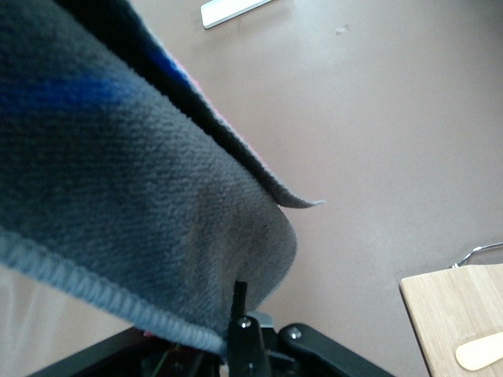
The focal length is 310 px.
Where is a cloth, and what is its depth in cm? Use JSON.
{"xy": [138, 206], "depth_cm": 9.1}
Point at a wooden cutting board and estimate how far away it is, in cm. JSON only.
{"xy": [454, 304], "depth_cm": 33.4}
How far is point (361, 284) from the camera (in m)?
0.383
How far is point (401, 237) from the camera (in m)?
0.394
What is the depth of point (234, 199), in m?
0.125
